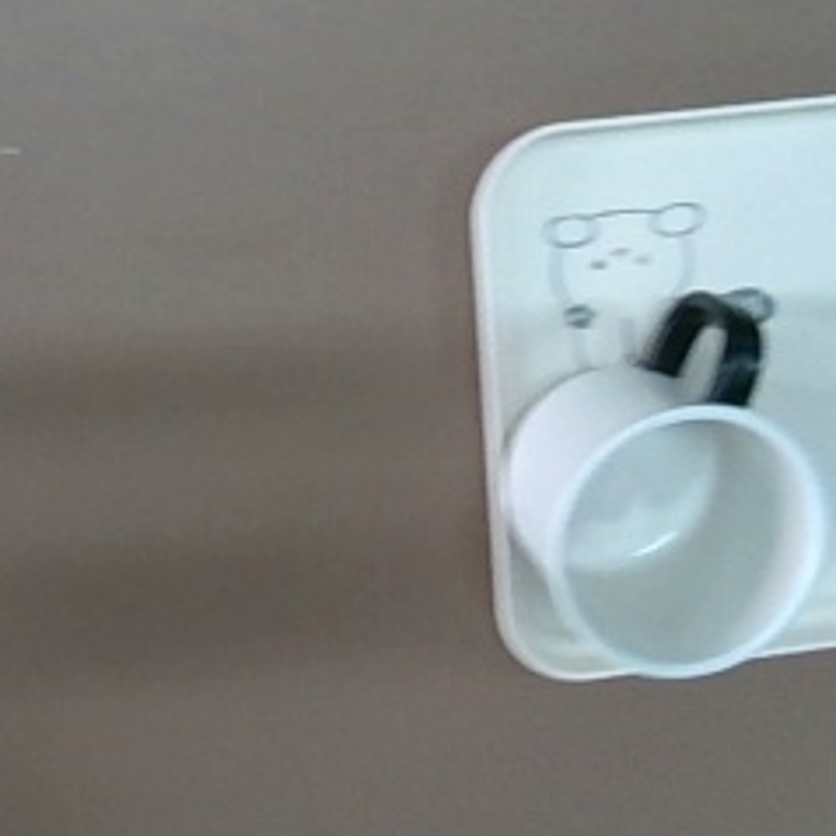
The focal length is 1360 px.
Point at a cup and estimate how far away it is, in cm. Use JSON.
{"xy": [666, 512], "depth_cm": 53.5}
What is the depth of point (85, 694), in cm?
53.1
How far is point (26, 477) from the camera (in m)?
0.511
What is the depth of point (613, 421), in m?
0.454
